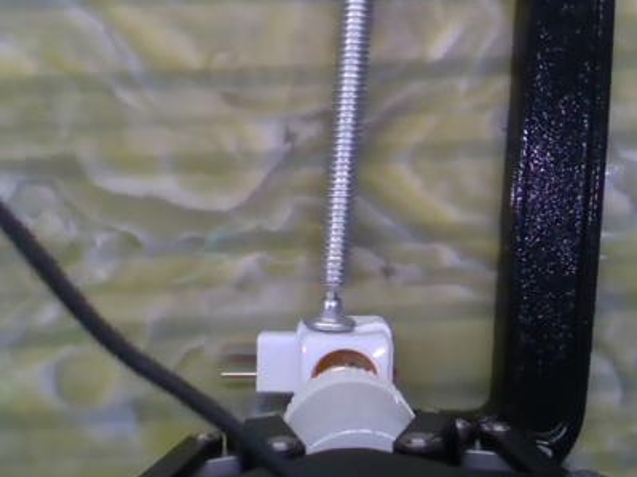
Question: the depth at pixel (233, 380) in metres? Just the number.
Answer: 0.358

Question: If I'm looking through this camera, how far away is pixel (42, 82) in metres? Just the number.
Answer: 0.349

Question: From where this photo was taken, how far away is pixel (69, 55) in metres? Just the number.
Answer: 0.348

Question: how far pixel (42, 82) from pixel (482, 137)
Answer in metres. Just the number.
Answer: 0.212

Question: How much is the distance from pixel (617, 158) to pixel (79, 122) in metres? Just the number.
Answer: 0.261

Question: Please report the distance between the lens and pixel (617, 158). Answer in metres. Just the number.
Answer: 0.349

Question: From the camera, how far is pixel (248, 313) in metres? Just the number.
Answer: 0.356

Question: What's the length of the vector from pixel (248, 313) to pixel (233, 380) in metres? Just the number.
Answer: 0.034

